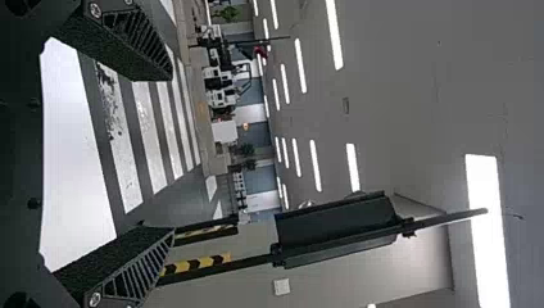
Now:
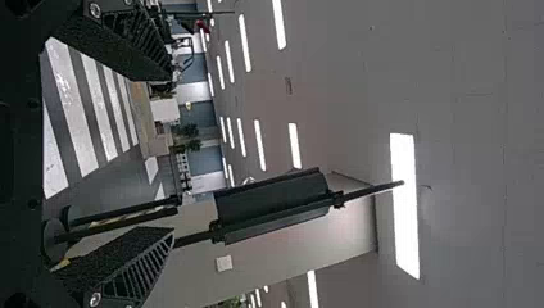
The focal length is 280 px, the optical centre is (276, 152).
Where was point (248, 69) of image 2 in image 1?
[303, 91]
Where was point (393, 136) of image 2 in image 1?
[469, 158]
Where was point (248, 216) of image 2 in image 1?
[310, 240]
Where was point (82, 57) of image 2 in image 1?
[157, 86]
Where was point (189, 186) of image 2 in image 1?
[244, 205]
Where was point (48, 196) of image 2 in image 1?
[127, 211]
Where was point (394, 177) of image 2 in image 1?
[472, 205]
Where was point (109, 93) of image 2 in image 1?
[178, 117]
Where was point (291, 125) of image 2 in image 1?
[349, 145]
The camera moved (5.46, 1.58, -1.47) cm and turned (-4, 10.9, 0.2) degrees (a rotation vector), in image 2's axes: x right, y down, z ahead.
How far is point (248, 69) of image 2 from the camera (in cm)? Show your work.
Same point in image 1: (303, 91)
Lens distortion: small
With the camera's turn undone = (303, 91) rotated by (4, -10.9, -0.2) degrees = (249, 70)
Shift in x = 249 - 248 = 1 px, too small to triangulate
Depth by eye ≈ 667.6 cm
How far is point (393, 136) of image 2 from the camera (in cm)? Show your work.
Same point in image 1: (469, 158)
Lens distortion: small
With the camera's turn undone = (469, 158) rotated by (4, -10.9, -0.2) degrees = (399, 138)
Shift in x = 399 - 393 = 6 px, too small to triangulate
Depth by eye ≈ 229.9 cm
